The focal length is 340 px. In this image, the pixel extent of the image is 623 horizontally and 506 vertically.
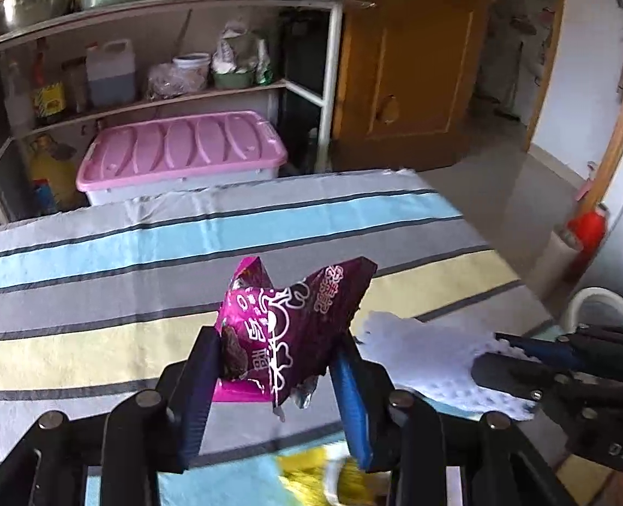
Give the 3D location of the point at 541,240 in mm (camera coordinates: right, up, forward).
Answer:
(1061, 50, 1278)

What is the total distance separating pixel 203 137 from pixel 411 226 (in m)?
0.718

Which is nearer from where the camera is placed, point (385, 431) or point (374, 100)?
point (385, 431)

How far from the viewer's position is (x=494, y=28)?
224.4 cm

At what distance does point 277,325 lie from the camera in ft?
0.301

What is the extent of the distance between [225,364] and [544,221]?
180.9 centimetres

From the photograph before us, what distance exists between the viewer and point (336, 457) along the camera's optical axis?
14.8cm

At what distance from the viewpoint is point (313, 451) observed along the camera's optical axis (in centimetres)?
15.3

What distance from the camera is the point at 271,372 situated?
0.091 metres

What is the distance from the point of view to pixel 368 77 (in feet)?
3.464

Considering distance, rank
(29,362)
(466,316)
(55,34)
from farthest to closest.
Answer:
(55,34) > (466,316) > (29,362)

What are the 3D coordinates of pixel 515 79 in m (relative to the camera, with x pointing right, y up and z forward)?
(2.291, 1.837, 2.806)

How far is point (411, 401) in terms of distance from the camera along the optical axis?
3.05 inches

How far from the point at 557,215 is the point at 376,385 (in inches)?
77.57

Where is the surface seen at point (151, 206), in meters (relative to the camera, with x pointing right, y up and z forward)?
(-0.151, 0.044, 0.291)

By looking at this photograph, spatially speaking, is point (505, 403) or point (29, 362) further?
point (29, 362)

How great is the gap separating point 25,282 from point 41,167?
0.957 m

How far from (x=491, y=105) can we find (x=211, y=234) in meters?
3.320

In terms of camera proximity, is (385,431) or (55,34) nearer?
(385,431)

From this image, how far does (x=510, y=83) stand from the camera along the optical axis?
278.0 centimetres

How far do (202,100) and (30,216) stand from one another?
0.735 m

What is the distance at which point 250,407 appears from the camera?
6.80 inches

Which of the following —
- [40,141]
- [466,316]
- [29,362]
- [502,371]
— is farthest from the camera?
[40,141]
